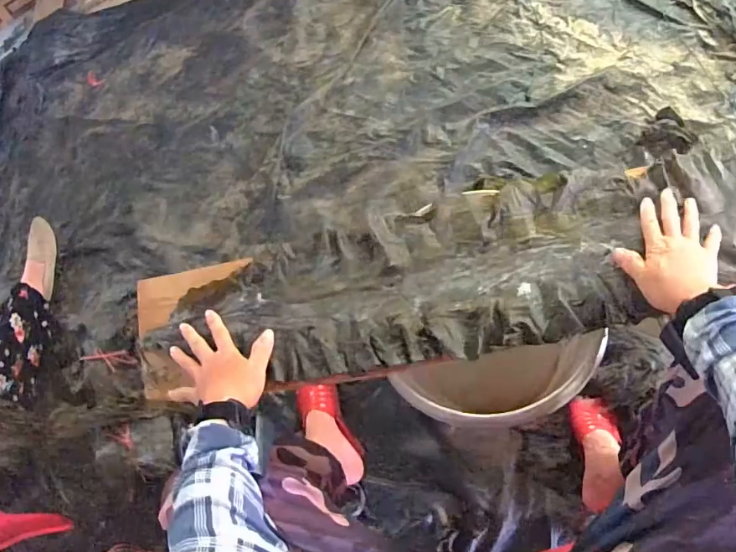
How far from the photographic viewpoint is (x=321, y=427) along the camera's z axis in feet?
2.822

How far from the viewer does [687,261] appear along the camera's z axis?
462mm

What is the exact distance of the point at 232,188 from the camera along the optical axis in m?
1.144

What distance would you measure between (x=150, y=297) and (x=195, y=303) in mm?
71

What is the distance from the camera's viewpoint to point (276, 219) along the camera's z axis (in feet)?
3.544

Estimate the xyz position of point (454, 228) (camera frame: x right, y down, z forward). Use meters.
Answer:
(0.101, -0.056, 0.595)

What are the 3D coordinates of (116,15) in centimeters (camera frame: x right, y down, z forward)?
(-97.0, -87.0, 154.5)

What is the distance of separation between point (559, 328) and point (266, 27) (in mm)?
1184

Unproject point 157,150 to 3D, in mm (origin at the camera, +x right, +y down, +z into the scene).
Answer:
(-557, -294, 1232)

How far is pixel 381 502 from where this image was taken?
2.859 feet

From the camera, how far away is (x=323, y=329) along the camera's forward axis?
0.589 meters

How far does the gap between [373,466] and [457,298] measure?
479mm

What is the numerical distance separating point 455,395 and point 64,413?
0.771m

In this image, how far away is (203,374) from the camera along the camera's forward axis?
55.1 centimetres

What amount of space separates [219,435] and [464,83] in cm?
95.2

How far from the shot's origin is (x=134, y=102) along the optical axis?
1.339 metres

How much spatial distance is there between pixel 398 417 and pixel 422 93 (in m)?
0.715

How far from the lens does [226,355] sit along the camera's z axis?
57.6 cm
